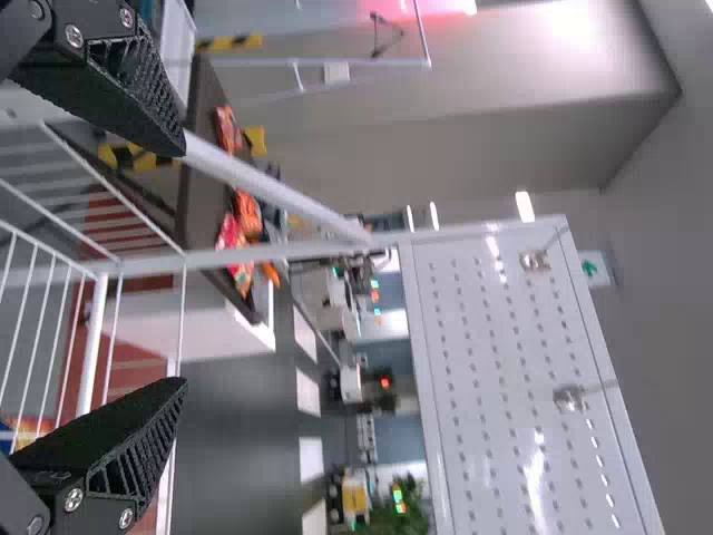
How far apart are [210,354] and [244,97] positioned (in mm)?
1343

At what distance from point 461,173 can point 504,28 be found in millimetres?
704

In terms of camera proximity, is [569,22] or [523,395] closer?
[523,395]

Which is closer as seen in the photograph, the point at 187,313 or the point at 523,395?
the point at 523,395

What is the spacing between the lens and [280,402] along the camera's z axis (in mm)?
4746

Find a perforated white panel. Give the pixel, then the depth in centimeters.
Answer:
(513, 368), 43.2 centimeters

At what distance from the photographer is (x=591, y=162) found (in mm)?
2328

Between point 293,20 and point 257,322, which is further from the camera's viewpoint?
point 293,20

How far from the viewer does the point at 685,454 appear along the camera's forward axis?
6.732 feet

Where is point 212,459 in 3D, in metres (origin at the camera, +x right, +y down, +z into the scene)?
(-1.022, 1.339, 2.991)

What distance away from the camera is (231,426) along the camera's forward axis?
3.391 m

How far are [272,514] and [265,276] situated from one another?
10.669 ft

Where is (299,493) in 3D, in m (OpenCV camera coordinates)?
(-0.704, 2.587, 4.934)

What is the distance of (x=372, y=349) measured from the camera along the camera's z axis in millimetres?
8176

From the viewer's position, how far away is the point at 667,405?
2.147m

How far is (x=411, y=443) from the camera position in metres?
7.645

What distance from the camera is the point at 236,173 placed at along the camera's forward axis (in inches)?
13.80

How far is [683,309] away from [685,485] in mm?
847
